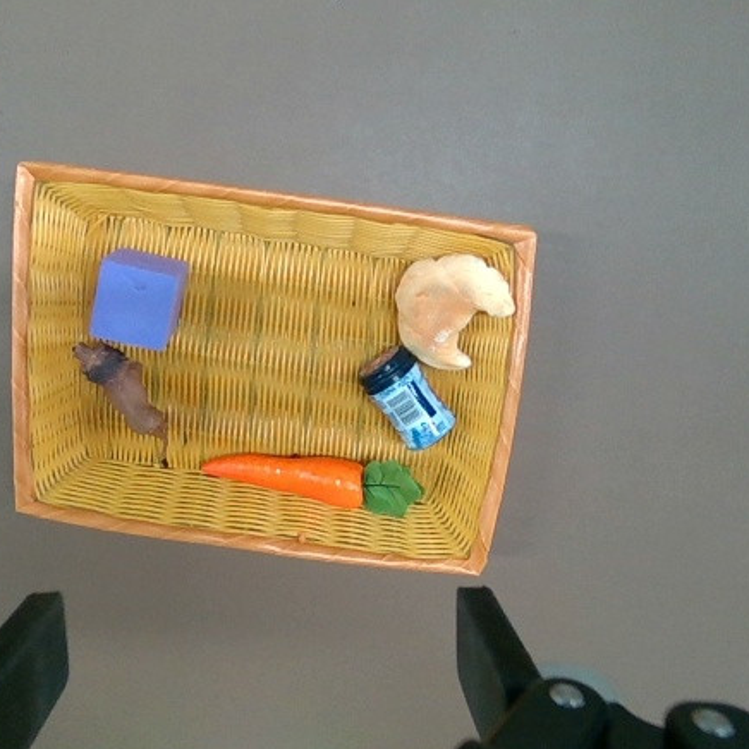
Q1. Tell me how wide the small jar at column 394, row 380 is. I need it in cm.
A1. About 4.2 centimetres.

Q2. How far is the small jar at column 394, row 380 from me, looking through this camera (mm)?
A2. About 538 millimetres.

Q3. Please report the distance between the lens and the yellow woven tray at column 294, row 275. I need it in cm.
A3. About 56.1 centimetres.

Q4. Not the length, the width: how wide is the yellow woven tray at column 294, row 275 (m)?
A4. About 0.396 metres.

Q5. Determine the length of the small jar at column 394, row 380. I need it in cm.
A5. About 8.6 centimetres.

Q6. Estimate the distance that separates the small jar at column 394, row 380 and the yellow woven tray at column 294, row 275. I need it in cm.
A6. About 12.1 centimetres.

